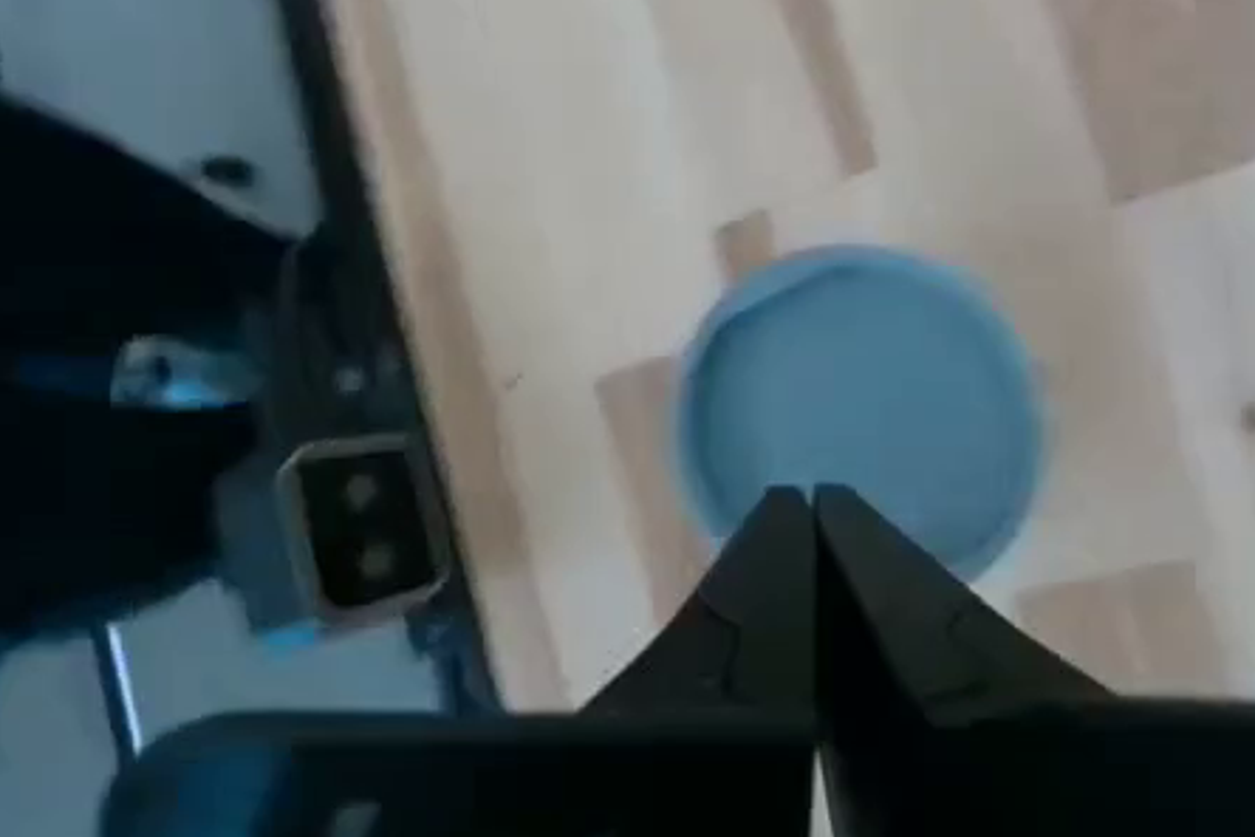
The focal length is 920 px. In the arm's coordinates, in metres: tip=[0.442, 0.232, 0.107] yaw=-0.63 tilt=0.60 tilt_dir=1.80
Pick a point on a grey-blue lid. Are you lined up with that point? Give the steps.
Grey-blue lid: at (863, 411)
Going straight down, the gripper lands at: (902, 494)
Offset right in the picture ≈ -0.007 m
Offset up in the picture ≈ 0.013 m
Picture right, in the arm's axes = (cos(yaw), sin(yaw)) = (cos(-0.63), sin(-0.63)) = (0.808, -0.589)
Picture up, in the arm's axes = (-sin(yaw), cos(yaw)) = (0.589, 0.808)
Move = offset right * picture right + offset up * picture up = -0.007 * (0.808, -0.589) + 0.013 * (0.589, 0.808) = (0.002, 0.015) m
New position = tip + move = (0.442, 0.232) + (0.002, 0.015) = (0.444, 0.247) m
Length of the move = sqrt(0.002^2 + 0.015^2) = 0.015 m
Lined up (within 0.02 m)? 0.015 < 0.02, so yes
